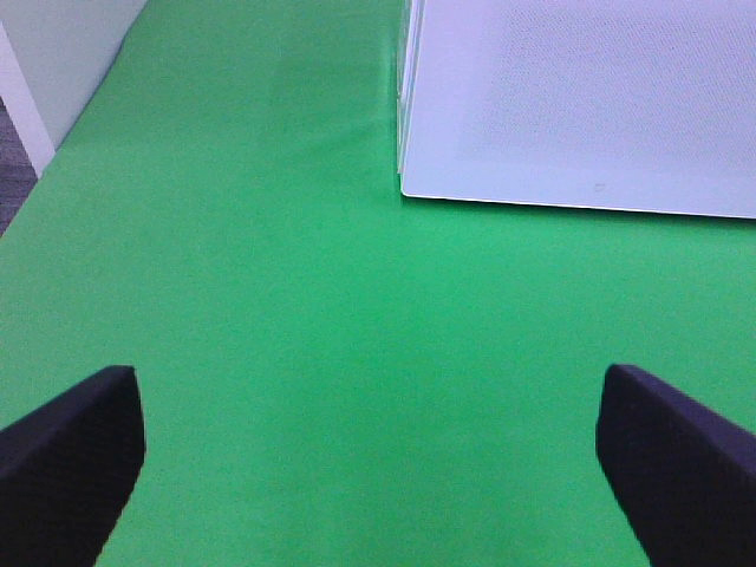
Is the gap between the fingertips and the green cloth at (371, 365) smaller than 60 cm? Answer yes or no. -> yes
